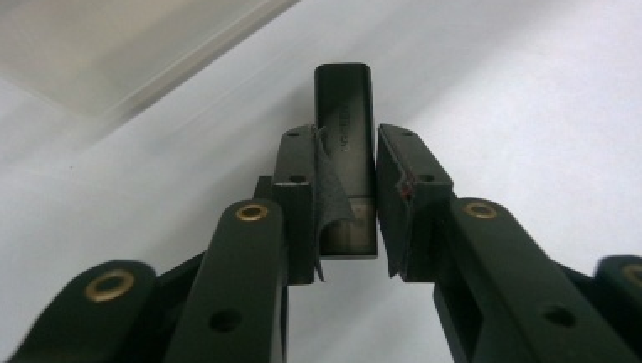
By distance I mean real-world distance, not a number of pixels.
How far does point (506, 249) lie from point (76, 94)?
15.2cm

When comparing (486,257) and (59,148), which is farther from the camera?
(59,148)

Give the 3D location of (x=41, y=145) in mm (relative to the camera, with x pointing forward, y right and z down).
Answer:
(134, -102, -13)

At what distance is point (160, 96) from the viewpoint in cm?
13.9

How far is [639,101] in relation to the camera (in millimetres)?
143

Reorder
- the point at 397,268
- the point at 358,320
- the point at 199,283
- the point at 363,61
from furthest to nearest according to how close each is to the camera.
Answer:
the point at 363,61, the point at 358,320, the point at 397,268, the point at 199,283

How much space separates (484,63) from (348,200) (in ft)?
0.295

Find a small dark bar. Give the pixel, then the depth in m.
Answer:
(347,147), 0.105 m

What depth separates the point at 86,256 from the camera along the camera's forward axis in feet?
0.412

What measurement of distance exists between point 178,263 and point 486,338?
0.332ft

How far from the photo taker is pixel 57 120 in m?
0.136

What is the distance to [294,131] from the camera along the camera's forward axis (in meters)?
0.106

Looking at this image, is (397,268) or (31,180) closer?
(397,268)

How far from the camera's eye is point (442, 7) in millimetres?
150

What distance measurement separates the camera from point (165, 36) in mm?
144

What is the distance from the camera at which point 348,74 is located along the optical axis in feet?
0.353

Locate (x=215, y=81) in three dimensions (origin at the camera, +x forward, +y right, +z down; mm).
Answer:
(141, -40, -38)

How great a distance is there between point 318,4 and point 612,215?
14.0 cm
